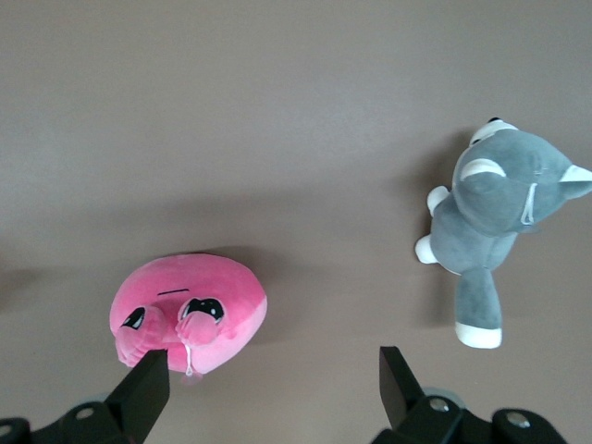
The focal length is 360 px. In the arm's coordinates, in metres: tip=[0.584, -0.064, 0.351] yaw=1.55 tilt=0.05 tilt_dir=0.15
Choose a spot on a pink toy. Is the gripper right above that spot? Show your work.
Pink toy: at (188, 312)
Where the gripper would land: (286, 224)
Error right in the image ≈ -0.095 m
Error up in the image ≈ -0.057 m
Image right, in the arm's axes = (cos(yaw), sin(yaw)) = (cos(1.55), sin(1.55)) = (0.021, 1.000)
Image up, in the arm's axes = (-sin(yaw), cos(yaw)) = (-1.000, 0.021)
Move = error right * image right + error up * image up = -0.095 * (0.021, 1.000) + (-0.057) * (-1.000, 0.021) = (0.055, -0.096) m
New position = tip + move = (0.584, -0.064) + (0.055, -0.096) = (0.639, -0.160) m
Length of the move = sqrt(0.055^2 + (-0.096)^2) = 0.111 m
Lined up (within 0.02 m)? 0.111 >= 0.02, so no
